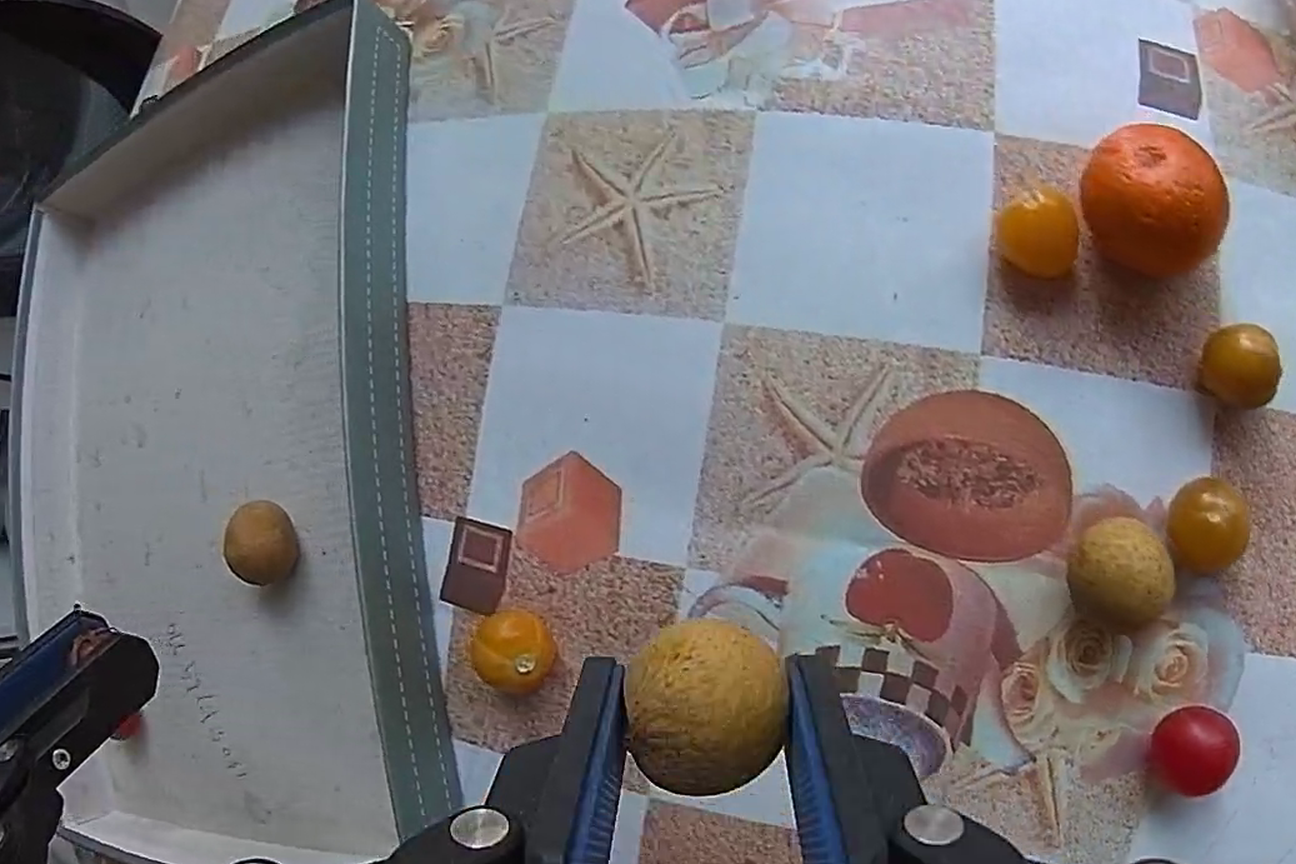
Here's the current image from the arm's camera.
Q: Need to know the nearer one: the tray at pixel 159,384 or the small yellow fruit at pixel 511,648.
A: the small yellow fruit
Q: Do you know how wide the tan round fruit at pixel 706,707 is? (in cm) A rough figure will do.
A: about 2 cm
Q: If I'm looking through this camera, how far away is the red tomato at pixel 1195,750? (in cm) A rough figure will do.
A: about 15 cm
